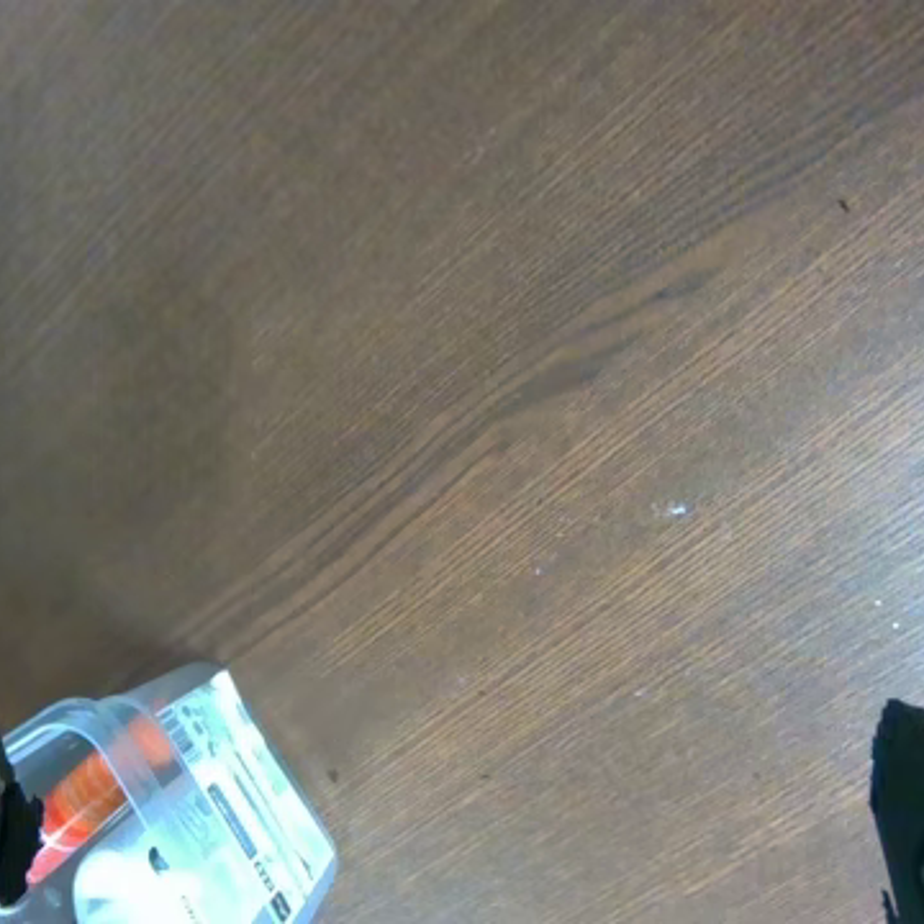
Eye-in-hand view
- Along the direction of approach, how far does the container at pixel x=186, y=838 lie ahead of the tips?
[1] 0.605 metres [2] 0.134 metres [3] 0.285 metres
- [2]
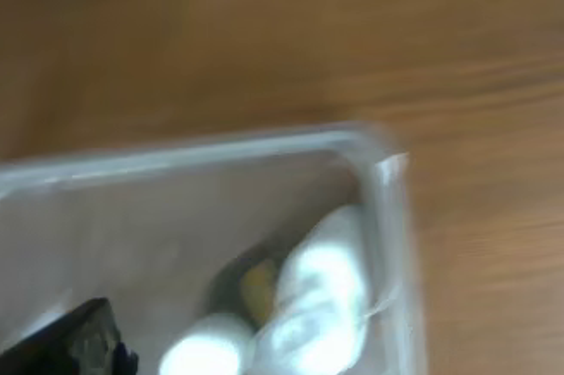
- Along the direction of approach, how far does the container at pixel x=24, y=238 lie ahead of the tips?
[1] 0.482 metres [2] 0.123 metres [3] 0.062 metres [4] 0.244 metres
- [4]
